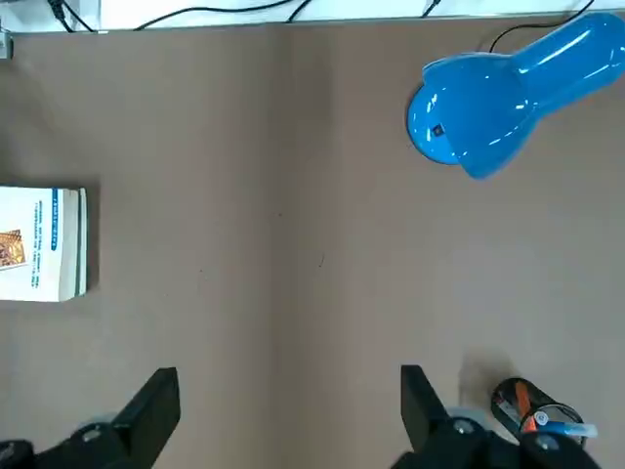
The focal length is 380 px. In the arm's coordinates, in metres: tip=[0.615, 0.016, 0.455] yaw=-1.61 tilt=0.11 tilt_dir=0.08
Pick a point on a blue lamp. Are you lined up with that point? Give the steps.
Blue lamp: pixel (479, 105)
Going straight down, the gripper lands at: (313, 269)
Error right in the image ≈ 0.131 m
Error up in the image ≈ 0.151 m
Image right, in the arm's axes = (cos(yaw), sin(yaw)) = (cos(-1.61), sin(-1.61)) = (-0.039, -0.999)
Image up, in the arm's axes = (-sin(yaw), cos(yaw)) = (0.999, -0.039)
Move = error right * image right + error up * image up = 0.131 * (-0.039, -0.999) + 0.151 * (0.999, -0.039) = (0.146, -0.137) m
New position = tip + move = (0.615, 0.016) + (0.146, -0.137) = (0.761, -0.121) m
Distance to move = sqrt(0.146^2 + (-0.137)^2) = 0.200 m
Lined up (within 0.02 m)? 0.200 >= 0.02, so no
